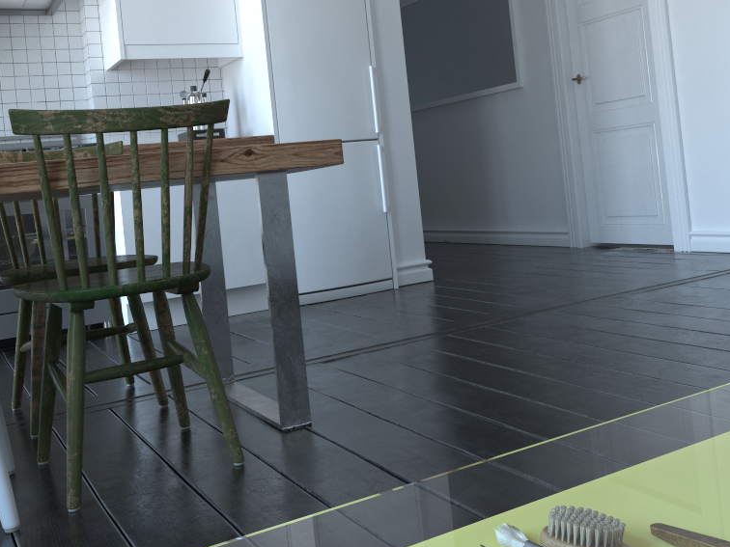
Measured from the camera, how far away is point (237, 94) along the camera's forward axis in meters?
4.68

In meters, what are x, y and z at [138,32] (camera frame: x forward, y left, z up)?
(4.24, 1.15, 1.22)

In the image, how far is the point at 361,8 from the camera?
14.6 ft

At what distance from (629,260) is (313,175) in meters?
1.84

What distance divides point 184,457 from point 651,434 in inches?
231

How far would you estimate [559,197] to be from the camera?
5812 mm

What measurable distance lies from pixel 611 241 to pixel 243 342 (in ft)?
9.59

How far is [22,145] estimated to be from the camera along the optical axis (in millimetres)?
4508

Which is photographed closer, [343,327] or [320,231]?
[343,327]

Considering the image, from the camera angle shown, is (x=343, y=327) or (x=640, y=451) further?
(x=640, y=451)

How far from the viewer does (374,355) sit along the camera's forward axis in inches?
118

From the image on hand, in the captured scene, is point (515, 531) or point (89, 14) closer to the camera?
point (89, 14)

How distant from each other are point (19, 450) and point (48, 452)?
0.20 metres

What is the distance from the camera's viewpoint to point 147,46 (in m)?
4.27

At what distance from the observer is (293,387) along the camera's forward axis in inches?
87.8

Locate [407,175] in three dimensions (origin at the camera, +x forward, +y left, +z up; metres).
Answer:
(4.73, -0.24, 0.55)

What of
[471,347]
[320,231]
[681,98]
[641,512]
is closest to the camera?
[471,347]

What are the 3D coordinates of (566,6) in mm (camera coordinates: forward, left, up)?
(5505, -1355, 1791)

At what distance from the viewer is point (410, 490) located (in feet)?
25.3

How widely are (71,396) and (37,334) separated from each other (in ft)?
2.24

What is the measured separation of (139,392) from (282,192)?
100 centimetres

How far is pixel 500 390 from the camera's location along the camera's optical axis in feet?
7.78

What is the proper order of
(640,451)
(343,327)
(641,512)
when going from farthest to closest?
(641,512)
(640,451)
(343,327)
